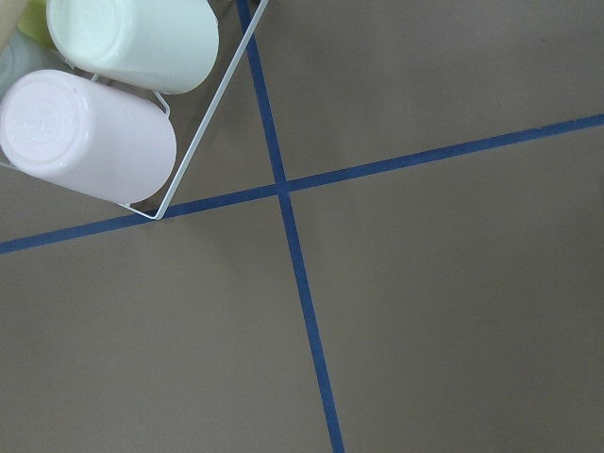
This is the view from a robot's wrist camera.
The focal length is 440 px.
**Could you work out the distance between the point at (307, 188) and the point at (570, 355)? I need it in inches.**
10.8 in.

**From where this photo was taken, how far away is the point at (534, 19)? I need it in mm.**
393 mm.

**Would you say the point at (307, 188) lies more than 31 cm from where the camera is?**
Yes.

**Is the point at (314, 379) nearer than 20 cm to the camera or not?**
No.

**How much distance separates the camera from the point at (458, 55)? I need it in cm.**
39.2 cm.

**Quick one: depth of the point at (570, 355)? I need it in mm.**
383 mm.

